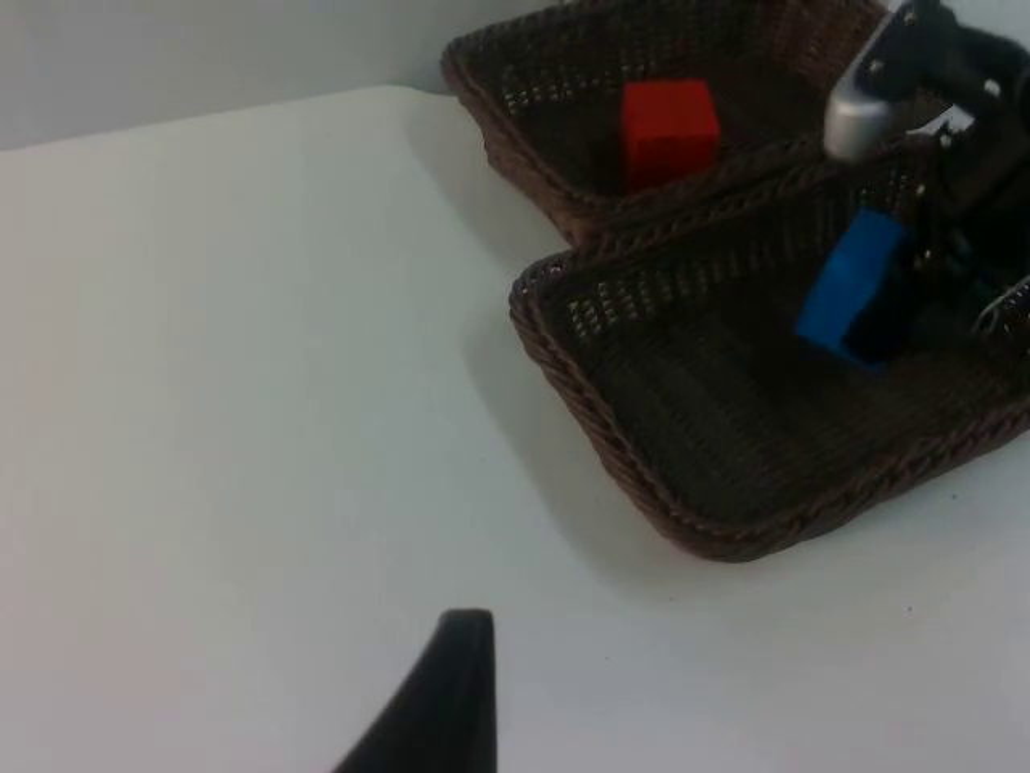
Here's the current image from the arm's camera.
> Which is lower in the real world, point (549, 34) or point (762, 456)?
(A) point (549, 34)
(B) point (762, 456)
(B)
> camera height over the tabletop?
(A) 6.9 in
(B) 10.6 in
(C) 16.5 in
(C)
